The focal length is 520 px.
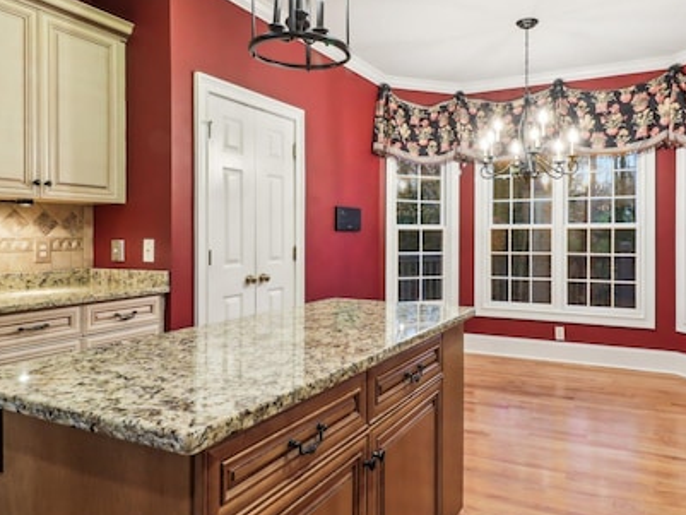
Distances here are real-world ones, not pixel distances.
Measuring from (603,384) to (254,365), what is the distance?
3.68m

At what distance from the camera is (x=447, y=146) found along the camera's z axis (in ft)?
16.5

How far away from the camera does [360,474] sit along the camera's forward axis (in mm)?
1331

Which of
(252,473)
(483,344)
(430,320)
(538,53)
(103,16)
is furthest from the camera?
(483,344)

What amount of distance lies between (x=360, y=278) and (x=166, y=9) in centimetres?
263

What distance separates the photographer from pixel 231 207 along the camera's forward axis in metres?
3.34

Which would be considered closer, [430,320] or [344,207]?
[430,320]

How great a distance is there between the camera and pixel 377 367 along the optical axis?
4.71 ft

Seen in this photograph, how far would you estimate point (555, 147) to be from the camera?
350 cm

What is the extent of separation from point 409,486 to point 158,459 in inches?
37.2

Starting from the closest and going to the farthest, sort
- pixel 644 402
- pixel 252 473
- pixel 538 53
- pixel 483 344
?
pixel 252 473, pixel 644 402, pixel 538 53, pixel 483 344

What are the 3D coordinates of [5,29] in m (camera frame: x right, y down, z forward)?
(-1.58, -1.08, 2.65)

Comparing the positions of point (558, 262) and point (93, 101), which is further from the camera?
point (558, 262)

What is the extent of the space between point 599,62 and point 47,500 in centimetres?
482

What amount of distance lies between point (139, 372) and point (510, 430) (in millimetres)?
2575

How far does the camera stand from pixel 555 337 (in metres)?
4.81

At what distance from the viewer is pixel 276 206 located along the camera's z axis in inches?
146

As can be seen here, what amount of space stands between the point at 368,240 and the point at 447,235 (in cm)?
91

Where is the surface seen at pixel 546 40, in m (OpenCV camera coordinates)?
(1.60, -1.70, 3.91)

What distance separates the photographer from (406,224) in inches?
207

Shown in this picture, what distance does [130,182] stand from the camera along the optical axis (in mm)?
3134

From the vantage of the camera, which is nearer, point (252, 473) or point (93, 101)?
point (252, 473)

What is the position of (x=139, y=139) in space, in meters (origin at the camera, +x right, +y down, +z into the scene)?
(-1.14, -0.67, 3.11)
